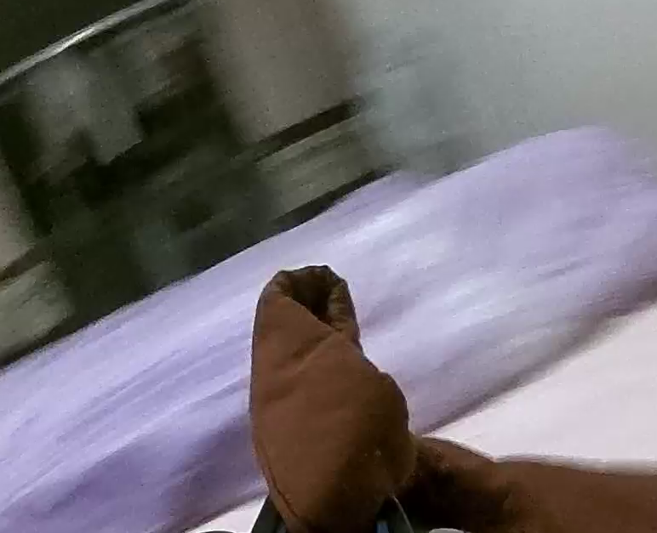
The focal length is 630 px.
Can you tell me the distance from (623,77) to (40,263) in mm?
2179

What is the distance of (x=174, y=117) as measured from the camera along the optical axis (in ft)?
10.355

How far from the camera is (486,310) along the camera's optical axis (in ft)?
1.842

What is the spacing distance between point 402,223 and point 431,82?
181.9cm

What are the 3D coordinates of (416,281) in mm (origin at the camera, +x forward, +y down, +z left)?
(697, 16, -96)

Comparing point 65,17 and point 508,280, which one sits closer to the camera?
point 508,280

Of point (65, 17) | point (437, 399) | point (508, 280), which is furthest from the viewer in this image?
point (65, 17)

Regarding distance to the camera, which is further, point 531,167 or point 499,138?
point 499,138

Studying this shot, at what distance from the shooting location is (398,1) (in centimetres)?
246.7

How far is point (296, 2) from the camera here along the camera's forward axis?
261.6cm

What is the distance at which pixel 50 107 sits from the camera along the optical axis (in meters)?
2.970

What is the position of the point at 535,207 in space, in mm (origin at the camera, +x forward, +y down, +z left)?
(757, -77, -252)

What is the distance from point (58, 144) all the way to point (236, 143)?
35.89 inches

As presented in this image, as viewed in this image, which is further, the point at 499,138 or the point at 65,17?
the point at 65,17

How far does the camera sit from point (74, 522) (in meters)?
0.534

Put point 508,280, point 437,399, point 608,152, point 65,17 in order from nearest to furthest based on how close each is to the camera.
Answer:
1. point 437,399
2. point 508,280
3. point 608,152
4. point 65,17

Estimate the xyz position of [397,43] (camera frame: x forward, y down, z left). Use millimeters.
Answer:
(2495, -916, -274)

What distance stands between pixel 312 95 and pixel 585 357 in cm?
229.2

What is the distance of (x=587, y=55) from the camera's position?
154.7 centimetres

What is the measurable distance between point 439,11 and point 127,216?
183.1 centimetres

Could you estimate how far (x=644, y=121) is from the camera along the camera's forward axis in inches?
56.98

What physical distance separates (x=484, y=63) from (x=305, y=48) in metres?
0.849

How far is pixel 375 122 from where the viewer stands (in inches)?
103.35
